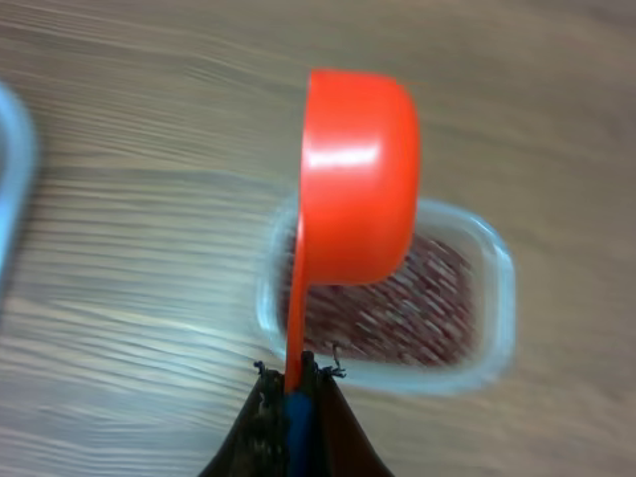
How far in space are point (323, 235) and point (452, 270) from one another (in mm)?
229

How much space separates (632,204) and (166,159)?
0.409 m

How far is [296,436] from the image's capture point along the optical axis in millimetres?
71

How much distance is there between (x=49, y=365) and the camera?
11.51 inches

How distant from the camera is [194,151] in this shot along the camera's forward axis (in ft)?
1.131

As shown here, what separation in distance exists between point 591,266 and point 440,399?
0.177 m

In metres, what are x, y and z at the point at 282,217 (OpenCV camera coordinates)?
(-0.022, -0.013, 0.266)

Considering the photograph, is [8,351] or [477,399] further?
[477,399]

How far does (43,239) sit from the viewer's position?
12.27 inches

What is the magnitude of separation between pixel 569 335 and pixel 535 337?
29 millimetres

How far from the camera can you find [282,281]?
0.260 m

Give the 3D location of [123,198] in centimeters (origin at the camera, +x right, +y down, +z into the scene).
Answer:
(-15.0, -3.1, 32.8)

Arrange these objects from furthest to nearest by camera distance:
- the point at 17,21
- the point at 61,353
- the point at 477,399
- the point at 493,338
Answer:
the point at 17,21 → the point at 477,399 → the point at 61,353 → the point at 493,338

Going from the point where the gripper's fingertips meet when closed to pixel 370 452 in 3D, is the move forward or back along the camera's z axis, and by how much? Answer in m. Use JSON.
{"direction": "back", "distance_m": 0.034}

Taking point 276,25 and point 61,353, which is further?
point 276,25

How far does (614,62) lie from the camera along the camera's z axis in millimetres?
430

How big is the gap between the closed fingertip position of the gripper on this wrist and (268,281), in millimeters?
164

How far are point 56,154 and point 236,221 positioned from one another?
150 mm

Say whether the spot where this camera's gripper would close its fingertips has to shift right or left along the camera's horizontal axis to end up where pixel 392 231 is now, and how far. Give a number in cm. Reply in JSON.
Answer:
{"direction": "right", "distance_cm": 2.0}

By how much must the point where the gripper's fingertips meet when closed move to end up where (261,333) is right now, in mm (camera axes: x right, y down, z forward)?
(-39, 36, 223)

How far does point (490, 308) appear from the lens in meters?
0.285

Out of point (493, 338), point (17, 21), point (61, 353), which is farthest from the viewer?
point (17, 21)

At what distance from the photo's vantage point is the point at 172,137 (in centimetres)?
34.5

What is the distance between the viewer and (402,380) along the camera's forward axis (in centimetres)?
25.7

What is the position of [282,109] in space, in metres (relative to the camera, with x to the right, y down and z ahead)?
(-0.030, -0.110, 0.365)

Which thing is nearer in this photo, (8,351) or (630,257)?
(8,351)

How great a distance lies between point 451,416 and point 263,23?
14.34 inches
